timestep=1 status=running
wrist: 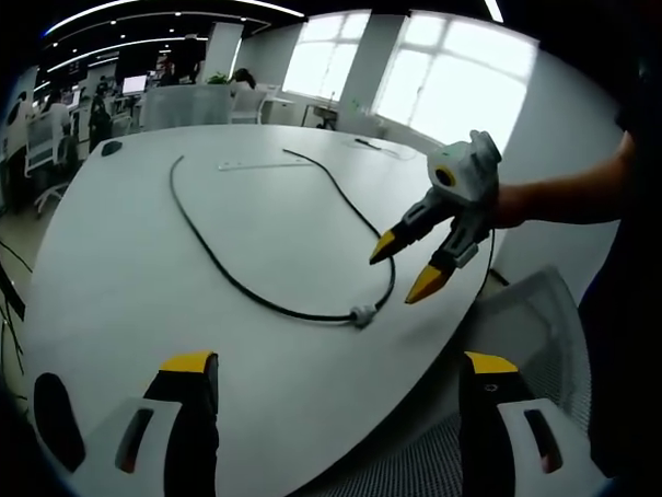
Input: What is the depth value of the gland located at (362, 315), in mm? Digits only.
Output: 260
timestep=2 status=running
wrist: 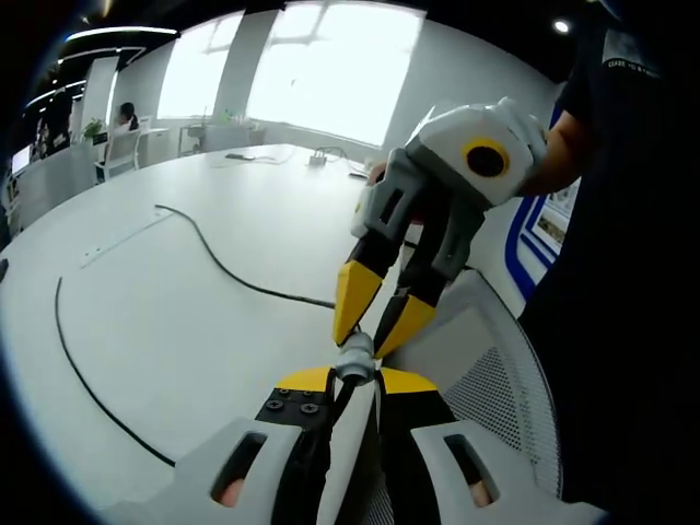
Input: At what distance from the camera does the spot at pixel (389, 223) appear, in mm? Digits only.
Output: 142
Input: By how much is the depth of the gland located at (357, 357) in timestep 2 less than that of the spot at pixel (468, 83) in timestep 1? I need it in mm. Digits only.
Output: 1688
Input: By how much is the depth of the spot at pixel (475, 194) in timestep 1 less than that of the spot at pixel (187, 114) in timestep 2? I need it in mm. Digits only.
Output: 2283
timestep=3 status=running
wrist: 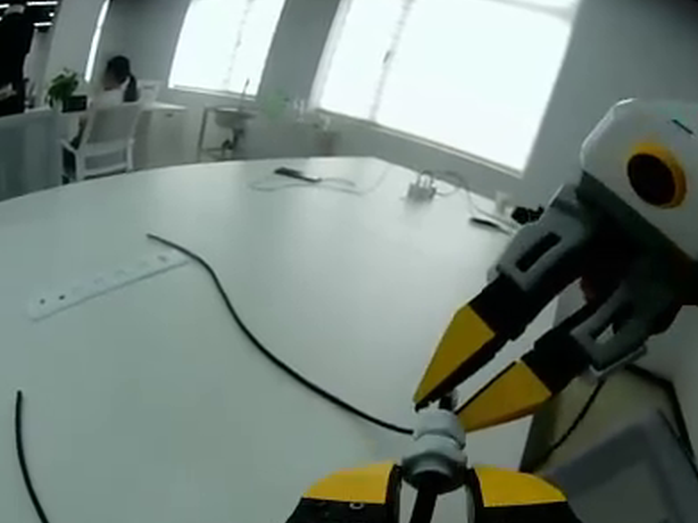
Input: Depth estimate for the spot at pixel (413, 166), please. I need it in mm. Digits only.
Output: 2680
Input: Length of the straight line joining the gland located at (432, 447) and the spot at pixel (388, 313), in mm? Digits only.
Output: 483
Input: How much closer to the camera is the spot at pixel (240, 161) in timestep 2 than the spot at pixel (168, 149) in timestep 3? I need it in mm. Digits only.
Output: 2290
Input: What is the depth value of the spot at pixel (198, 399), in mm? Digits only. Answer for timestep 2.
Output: 180
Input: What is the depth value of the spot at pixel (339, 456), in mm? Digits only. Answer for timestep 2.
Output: 182
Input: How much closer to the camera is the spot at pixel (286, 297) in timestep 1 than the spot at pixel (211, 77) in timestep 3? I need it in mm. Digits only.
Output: 3501
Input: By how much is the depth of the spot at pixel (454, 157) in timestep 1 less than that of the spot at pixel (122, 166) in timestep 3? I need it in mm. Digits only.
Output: 2243
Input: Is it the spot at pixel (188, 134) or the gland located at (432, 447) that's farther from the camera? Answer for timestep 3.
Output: spot at pixel (188, 134)
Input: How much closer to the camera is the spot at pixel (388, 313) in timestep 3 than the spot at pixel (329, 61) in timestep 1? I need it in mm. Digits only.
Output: 2533
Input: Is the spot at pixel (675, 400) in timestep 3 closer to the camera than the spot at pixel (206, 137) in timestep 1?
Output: No.
